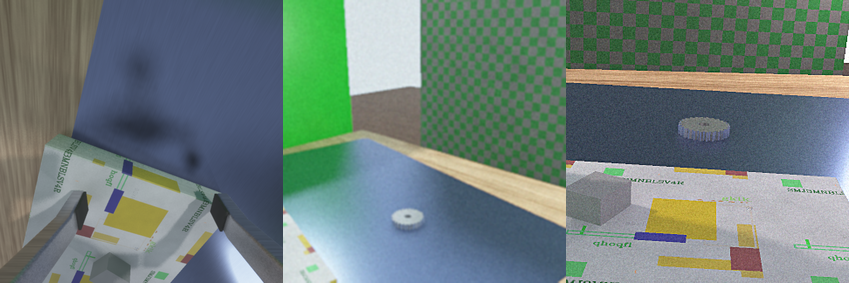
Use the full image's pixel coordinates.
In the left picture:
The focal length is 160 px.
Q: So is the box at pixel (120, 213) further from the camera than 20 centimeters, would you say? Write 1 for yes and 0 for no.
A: 0
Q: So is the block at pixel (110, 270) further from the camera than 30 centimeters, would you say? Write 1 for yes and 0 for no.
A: 0
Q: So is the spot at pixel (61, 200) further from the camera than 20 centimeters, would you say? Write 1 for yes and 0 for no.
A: 0
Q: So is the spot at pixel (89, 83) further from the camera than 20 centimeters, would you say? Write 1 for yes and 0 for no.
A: 0
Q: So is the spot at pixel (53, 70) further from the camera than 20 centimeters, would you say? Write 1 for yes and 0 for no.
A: 0
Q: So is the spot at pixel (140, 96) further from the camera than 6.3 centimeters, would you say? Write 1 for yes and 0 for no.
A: 1
